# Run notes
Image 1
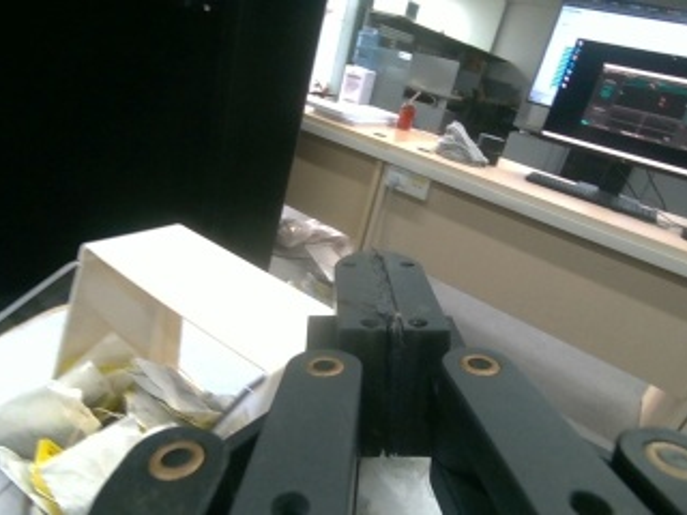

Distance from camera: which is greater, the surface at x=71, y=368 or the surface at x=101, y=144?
the surface at x=101, y=144

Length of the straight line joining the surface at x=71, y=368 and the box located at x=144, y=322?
approximately 0.05 metres

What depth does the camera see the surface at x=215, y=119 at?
approximately 1.31 metres

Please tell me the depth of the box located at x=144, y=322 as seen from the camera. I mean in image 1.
approximately 0.30 metres

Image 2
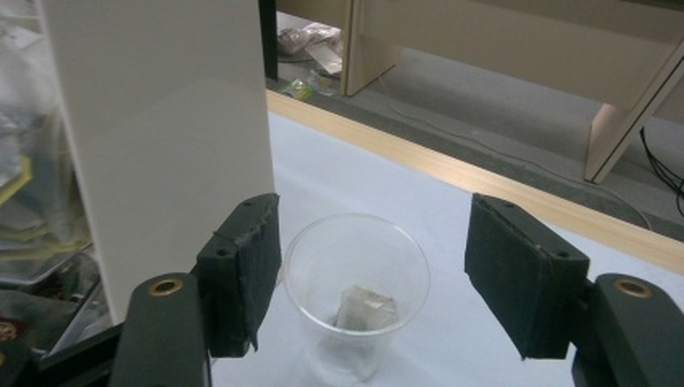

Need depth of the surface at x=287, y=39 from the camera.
approximately 2.02 metres

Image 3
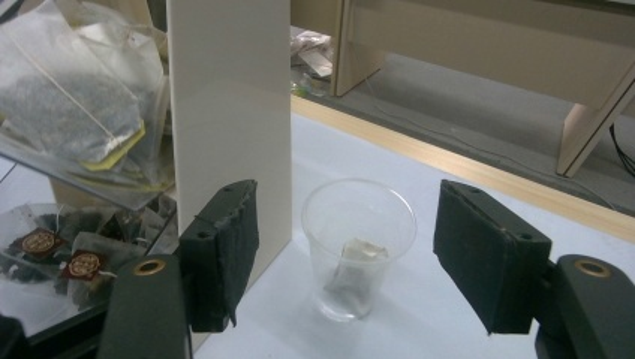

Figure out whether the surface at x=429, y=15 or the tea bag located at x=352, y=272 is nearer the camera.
the tea bag located at x=352, y=272

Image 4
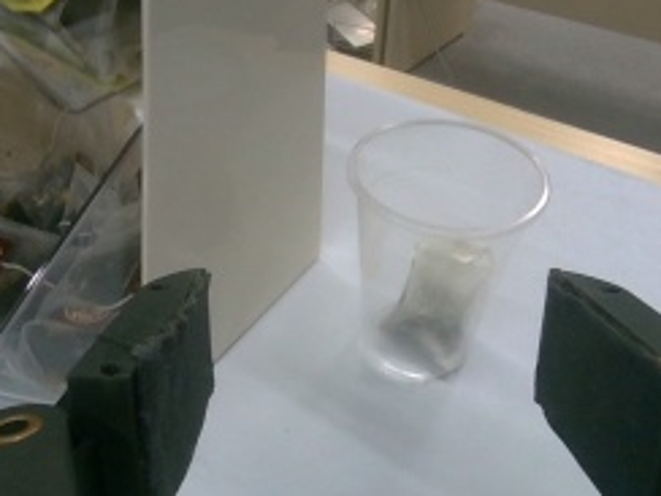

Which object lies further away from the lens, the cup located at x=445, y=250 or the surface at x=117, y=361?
the cup located at x=445, y=250

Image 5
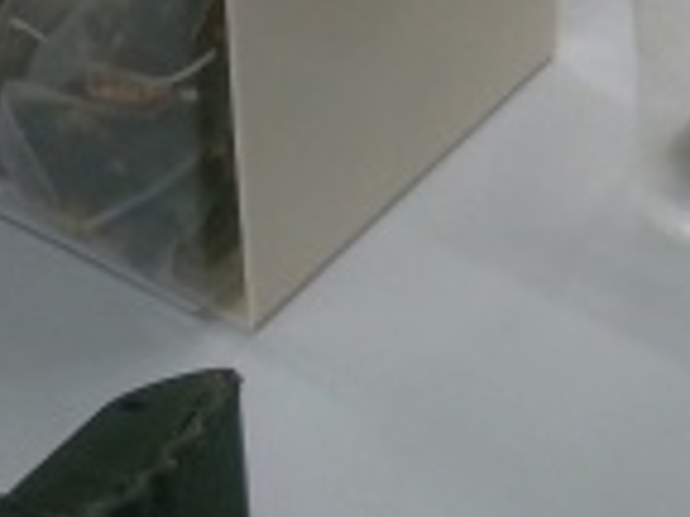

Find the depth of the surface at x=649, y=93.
approximately 0.22 metres

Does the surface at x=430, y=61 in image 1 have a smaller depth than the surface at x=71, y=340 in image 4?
no

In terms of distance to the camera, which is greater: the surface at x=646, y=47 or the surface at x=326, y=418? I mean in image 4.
the surface at x=646, y=47

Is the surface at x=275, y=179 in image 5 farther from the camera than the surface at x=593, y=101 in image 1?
no

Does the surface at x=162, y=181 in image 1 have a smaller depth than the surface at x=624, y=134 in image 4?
yes

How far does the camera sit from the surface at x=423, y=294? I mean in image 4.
approximately 0.21 metres

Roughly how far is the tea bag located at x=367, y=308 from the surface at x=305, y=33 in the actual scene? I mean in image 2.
approximately 2.16 metres

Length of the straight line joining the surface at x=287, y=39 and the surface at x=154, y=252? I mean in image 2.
approximately 2.10 metres

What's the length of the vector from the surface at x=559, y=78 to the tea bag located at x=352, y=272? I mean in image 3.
approximately 1.42 metres

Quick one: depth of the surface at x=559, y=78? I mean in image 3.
approximately 1.21 metres

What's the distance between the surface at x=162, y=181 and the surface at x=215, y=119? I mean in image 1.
approximately 0.26 metres

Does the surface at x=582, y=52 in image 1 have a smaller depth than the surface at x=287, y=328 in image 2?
no

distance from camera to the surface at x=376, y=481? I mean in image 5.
approximately 0.20 metres

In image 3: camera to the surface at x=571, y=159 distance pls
approximately 1.36 metres

